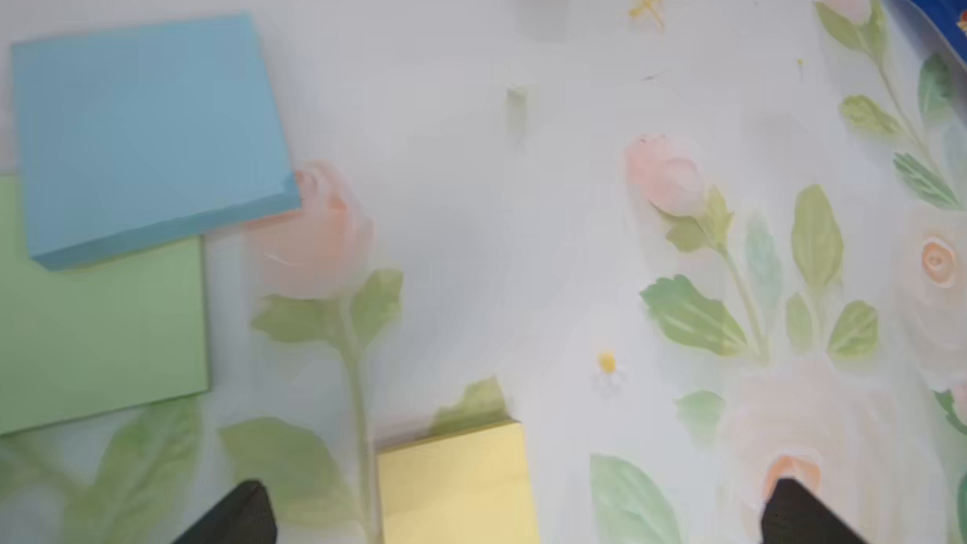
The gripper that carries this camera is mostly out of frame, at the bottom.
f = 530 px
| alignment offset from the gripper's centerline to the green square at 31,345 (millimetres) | left: 157; down: 23 |
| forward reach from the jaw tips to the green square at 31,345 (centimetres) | 7 |
